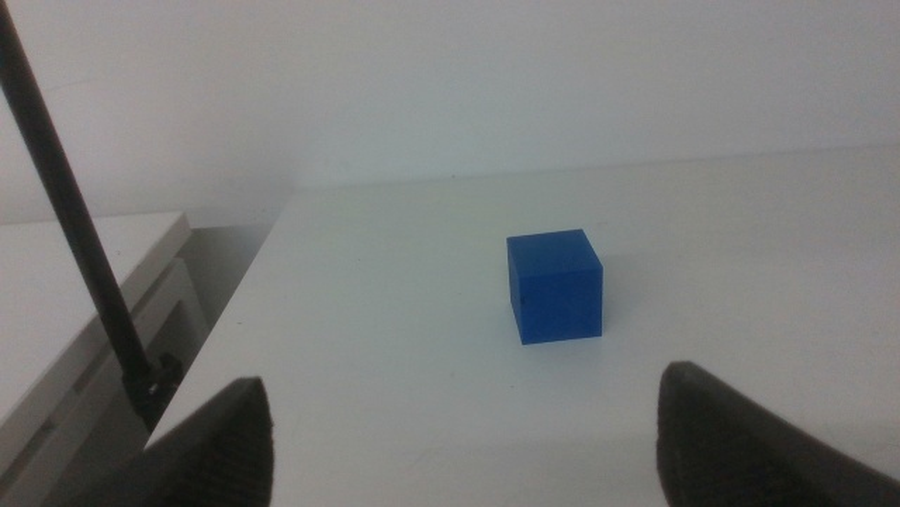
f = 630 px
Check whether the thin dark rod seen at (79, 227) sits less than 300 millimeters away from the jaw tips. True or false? false
